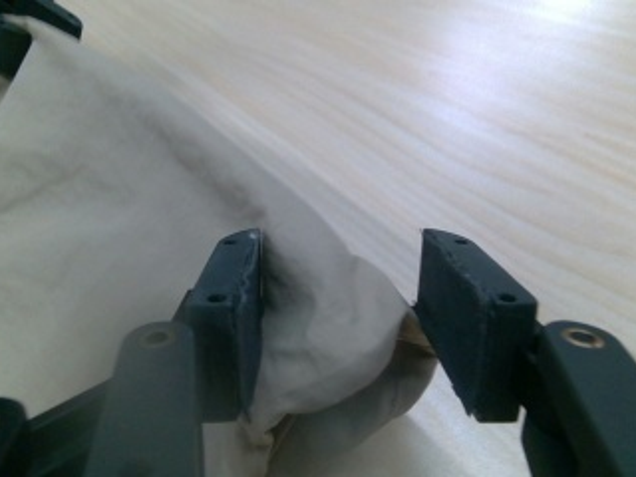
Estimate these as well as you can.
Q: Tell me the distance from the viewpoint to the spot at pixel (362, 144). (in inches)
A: Approx. 9.7 inches.
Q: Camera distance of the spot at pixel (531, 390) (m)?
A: Approx. 0.070 meters.
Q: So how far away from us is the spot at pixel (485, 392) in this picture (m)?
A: Approx. 0.076 meters.
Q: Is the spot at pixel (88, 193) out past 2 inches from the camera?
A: Yes.
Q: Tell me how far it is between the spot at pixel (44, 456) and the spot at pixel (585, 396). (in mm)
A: Approx. 69 millimeters.
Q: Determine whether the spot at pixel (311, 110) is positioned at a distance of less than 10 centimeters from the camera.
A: No.
